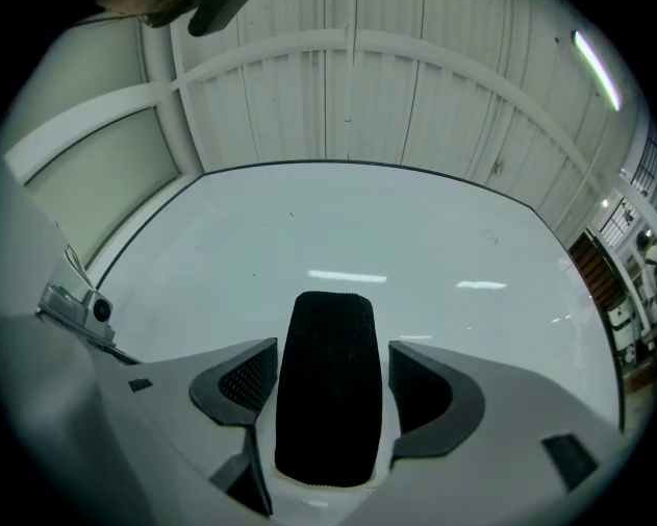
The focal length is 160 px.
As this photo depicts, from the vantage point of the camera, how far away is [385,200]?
24.4cm

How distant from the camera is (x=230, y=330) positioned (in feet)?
0.413

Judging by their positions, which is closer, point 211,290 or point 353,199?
point 211,290

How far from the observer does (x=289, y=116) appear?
3.311 ft

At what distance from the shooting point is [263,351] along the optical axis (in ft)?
0.278

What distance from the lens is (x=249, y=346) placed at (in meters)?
0.086

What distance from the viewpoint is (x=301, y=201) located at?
0.811ft

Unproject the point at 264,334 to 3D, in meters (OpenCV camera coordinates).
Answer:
(-0.055, 0.062, 0.124)

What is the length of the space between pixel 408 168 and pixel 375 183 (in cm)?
15.5

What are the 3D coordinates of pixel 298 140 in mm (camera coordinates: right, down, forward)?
(-268, -1085, 1165)

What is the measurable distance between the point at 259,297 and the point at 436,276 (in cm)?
18.6

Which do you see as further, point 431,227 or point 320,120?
point 320,120

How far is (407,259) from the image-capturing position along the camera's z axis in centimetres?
16.7

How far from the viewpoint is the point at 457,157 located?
3.644ft

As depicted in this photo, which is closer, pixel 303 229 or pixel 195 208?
pixel 303 229

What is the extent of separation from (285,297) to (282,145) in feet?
5.243
